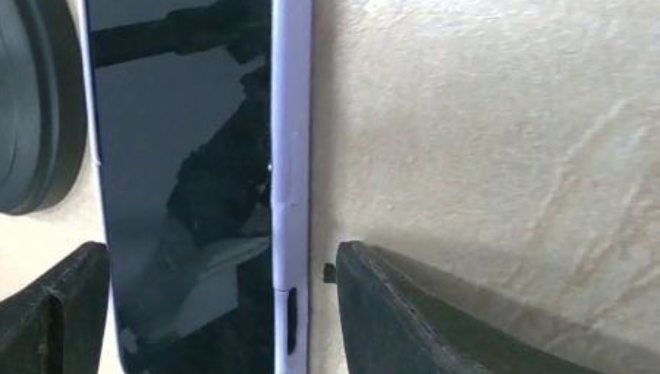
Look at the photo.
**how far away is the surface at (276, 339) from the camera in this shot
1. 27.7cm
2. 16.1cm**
2

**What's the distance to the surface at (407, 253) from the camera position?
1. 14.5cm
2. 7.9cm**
1

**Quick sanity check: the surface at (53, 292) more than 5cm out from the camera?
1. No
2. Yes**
2

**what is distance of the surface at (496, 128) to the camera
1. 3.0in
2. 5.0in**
2

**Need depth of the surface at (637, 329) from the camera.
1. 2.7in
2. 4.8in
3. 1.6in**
2

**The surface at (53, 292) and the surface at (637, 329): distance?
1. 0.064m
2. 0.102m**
2

